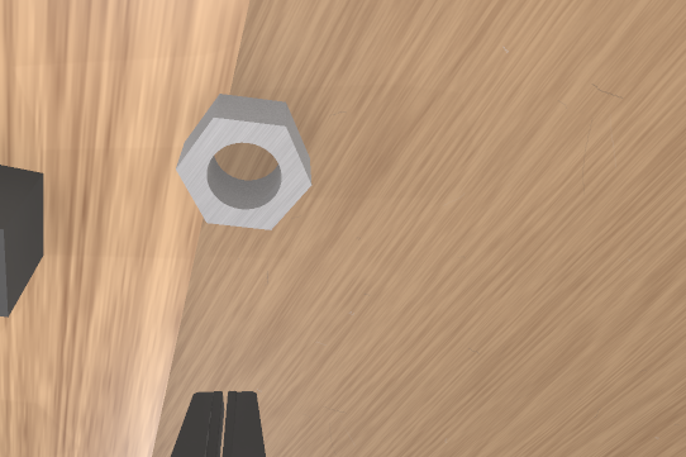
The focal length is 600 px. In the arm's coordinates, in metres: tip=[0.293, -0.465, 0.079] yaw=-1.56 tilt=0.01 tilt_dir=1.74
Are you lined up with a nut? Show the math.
Nut: at (232, 191)
Where the gripper would land: (251, 157)
Offset right in the image ≈ -0.005 m
Offset up in the image ≈ -0.006 m
Image right, in the arm's axes = (cos(yaw), sin(yaw)) = (cos(-1.56), sin(-1.56)) = (0.011, -1.000)
Image up, in the arm's axes = (-sin(yaw), cos(yaw)) = (1.000, 0.011)
Move = offset right · image right + offset up · image up = -0.005 · (0.011, -1.000) + (-0.006) · (1.000, 0.011) = (-0.006, 0.005) m
Target = tip + move = (0.293, -0.465) + (-0.006, 0.005) = (0.287, -0.460) m
Distance to move = √((-0.006)² + 0.005²) = 0.008 m
Lined up (within 0.02 m)? 0.008 < 0.02, so yes
